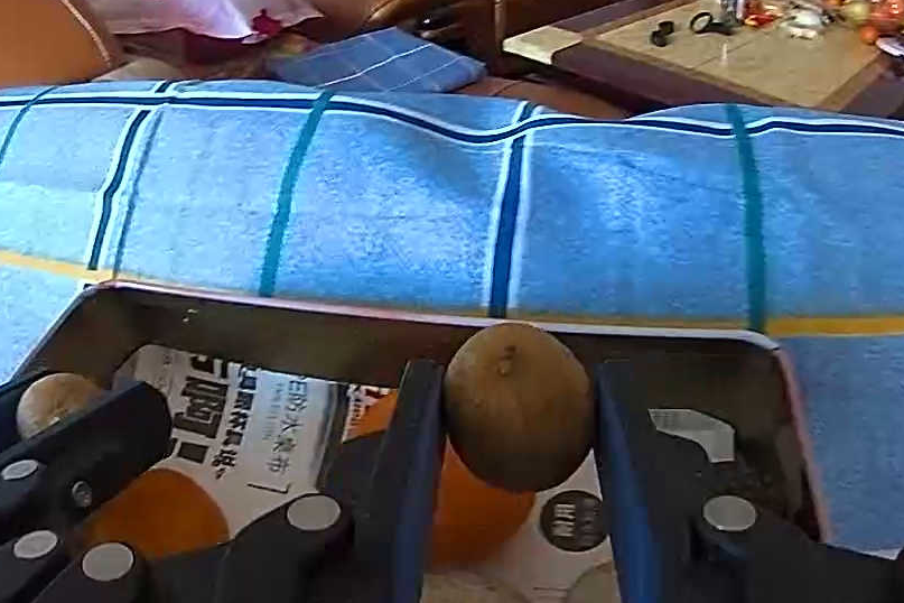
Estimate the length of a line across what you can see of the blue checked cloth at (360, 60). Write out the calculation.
Actual size ≈ 41.6 cm
Edge pixels: (271, 60), (476, 60)
Size in pixels = 476 − 271 = 205 px
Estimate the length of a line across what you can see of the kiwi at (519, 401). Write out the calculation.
Actual size ≈ 2.9 cm
Edge pixels: (519, 323), (519, 491)
Size in pixels = 491 − 323 = 168 px
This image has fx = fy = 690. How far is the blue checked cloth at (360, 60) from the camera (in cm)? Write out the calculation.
Depth = focal length × actual size / size in pixels = 690 × 41.6 / 205 = 140.0 cm
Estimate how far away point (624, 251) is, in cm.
21.3
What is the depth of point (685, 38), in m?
1.462
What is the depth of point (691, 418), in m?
0.185
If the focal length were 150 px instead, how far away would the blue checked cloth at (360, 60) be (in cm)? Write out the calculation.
Depth = focal length × actual size / size in pixels = 150 × 41.6 / 205 = 30.4 cm
